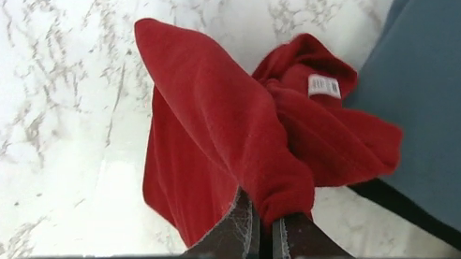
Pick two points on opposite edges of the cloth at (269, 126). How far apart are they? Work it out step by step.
Real span ≈ 20.0 cm
Endpoints: (149, 133), (382, 121)
Span in the image = √((382 − 149)² + (133 − 121)²) = 233 px
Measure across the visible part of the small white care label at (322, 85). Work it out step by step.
Real span ≈ 2.6 cm
Endpoints: (308, 84), (338, 87)
Span in the image = √((338 − 308)² + (87 − 84)²) = 30 px
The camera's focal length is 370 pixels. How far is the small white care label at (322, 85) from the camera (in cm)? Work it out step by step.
Depth = focal length × real span ÷ span in the image = 370 × 2.6 ÷ 30 = 32.1 cm
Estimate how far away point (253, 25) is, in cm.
38.0
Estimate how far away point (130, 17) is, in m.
0.370
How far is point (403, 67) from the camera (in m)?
0.307
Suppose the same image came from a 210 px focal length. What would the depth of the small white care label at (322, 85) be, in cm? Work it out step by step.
Depth = focal length × real span ÷ span in the image = 210 × 2.6 ÷ 30 = 18.2 cm
